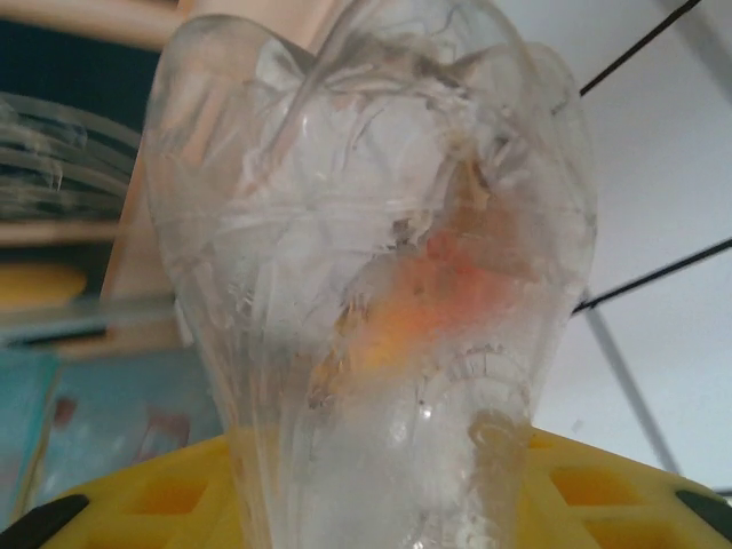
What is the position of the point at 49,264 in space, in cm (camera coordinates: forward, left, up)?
(66.0, 46.6, 2.1)

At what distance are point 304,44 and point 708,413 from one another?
0.433m

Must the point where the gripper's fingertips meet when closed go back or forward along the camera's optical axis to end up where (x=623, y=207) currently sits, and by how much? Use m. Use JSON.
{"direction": "forward", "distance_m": 0.130}

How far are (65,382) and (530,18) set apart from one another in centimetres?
47.4

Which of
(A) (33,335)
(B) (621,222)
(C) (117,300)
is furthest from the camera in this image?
(C) (117,300)

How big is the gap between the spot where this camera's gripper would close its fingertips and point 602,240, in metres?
0.192

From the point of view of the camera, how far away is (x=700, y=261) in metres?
0.201

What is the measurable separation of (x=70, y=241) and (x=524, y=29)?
632 millimetres

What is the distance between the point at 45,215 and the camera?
55.6 cm

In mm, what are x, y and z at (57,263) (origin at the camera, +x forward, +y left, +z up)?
(667, 459, 23)

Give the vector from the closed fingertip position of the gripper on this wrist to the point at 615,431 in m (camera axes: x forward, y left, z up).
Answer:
(0.143, -0.130, -0.046)

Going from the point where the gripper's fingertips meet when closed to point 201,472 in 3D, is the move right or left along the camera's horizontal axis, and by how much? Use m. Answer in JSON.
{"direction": "left", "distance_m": 0.028}

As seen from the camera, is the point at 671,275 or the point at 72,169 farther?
the point at 72,169

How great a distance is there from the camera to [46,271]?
67.6 centimetres

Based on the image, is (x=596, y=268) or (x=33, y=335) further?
(x=33, y=335)

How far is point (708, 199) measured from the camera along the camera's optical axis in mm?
196

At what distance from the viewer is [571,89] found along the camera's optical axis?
24.2 cm

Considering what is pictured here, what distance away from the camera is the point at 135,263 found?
746 mm

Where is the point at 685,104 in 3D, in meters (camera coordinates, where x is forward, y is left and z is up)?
(0.199, -0.143, 0.078)

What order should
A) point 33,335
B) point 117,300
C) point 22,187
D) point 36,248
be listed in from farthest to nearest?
point 117,300 → point 33,335 → point 36,248 → point 22,187

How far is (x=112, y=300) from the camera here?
826mm

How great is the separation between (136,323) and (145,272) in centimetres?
12.7

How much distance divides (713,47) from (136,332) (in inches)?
35.80

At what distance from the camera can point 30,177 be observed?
48.9 centimetres

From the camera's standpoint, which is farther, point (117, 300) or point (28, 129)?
point (117, 300)

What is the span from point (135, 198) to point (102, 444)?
1.040ft

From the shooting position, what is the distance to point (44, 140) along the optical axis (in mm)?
448
